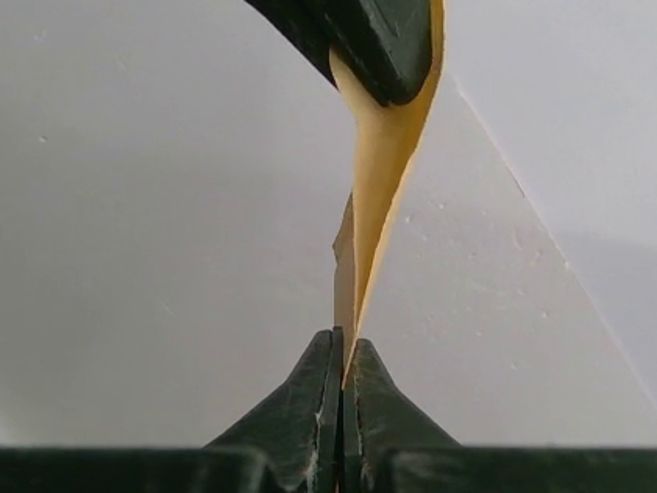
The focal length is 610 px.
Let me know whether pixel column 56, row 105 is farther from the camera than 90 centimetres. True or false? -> false
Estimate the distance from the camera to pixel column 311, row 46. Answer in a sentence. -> The distance from the camera to pixel column 311, row 46 comes out to 11.1 centimetres.
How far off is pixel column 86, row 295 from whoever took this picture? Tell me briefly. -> Pixel column 86, row 295 sits 60.9 centimetres from the camera.
